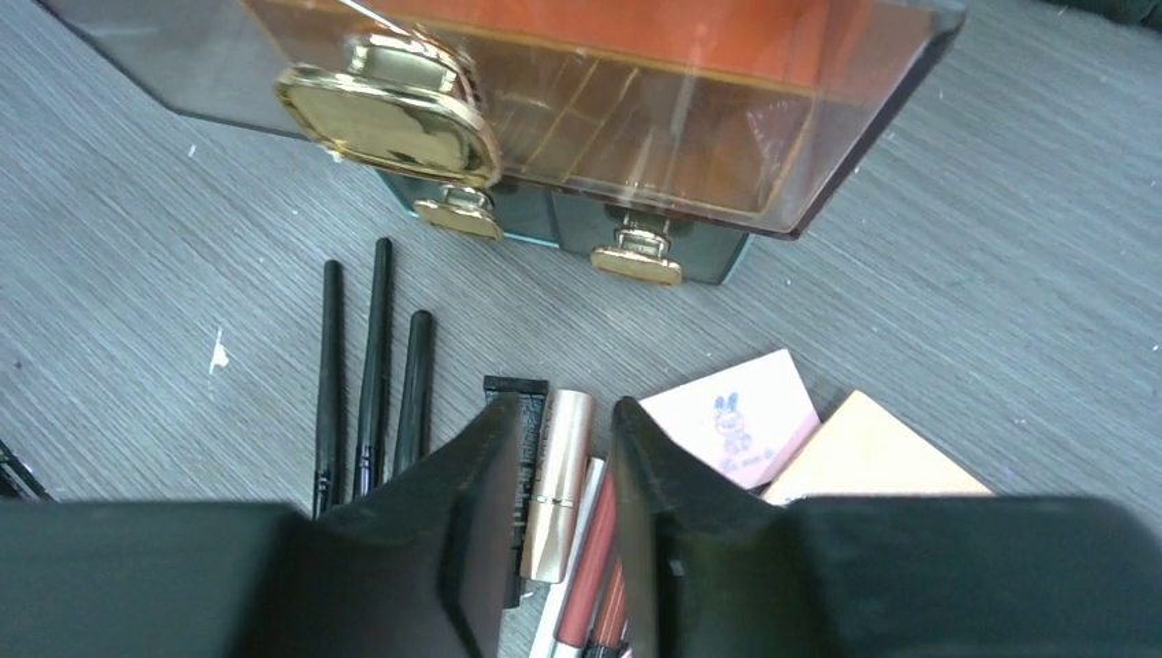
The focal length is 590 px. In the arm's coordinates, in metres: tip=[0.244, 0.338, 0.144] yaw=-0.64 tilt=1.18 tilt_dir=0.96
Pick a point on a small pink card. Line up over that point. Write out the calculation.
Small pink card: pixel (740, 417)
Spot straight below the gripper: (584, 456)
Offset right in the image ≈ 0.067 m
Offset up in the image ≈ 0.017 m
Image right, in the arm's axes = (cos(yaw), sin(yaw)) = (cos(-0.64), sin(-0.64)) = (0.802, -0.597)
Image up, in the arm's axes = (-sin(yaw), cos(yaw)) = (0.597, 0.802)
Move = offset right × image right + offset up × image up = 0.067 × (0.802, -0.597) + 0.017 × (0.597, 0.802) = (0.064, -0.026) m
Target = tip + move = (0.244, 0.338) + (0.064, -0.026) = (0.308, 0.312) m
Length of the move = √(0.064² + (-0.026)²) = 0.069 m
Lined up before moving (within 0.02 m)? 0.069 ≥ 0.02, so no
